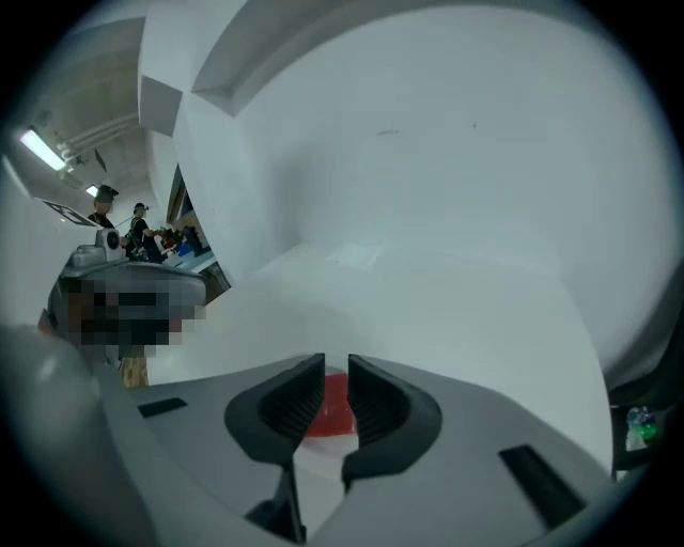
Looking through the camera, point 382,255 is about 39.1 centimeters away.
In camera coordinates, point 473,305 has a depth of 22.1 centimeters.
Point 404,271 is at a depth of 32.6 centimeters.
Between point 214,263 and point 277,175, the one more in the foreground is point 277,175.
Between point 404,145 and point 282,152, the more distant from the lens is point 282,152.
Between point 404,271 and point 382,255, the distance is 8.3 centimeters.
